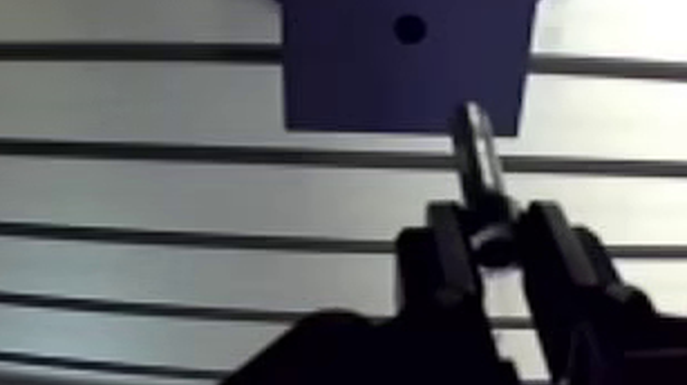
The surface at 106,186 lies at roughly 38.1cm from the camera.
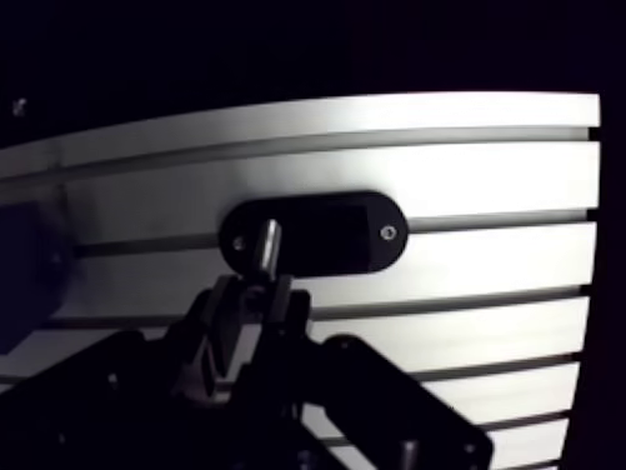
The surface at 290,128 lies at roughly 25.5cm from the camera.
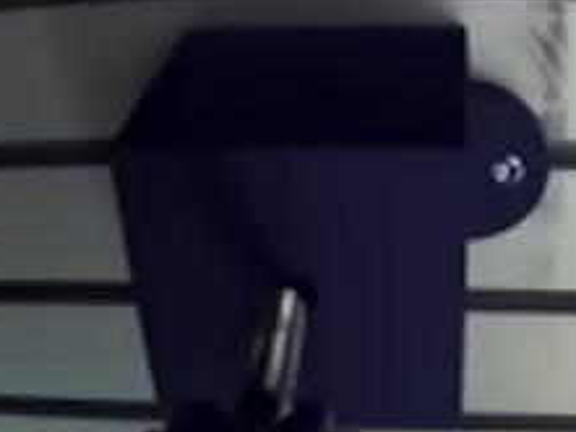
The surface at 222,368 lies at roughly 23.2cm from the camera.
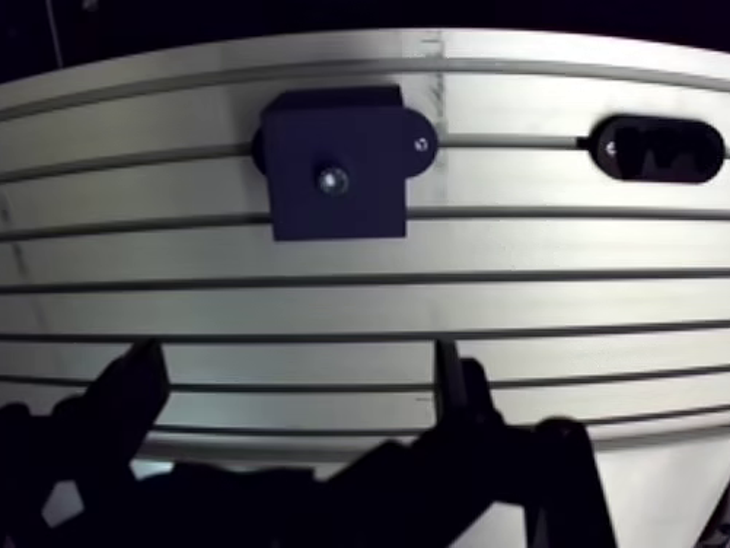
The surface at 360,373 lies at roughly 44.1cm from the camera.
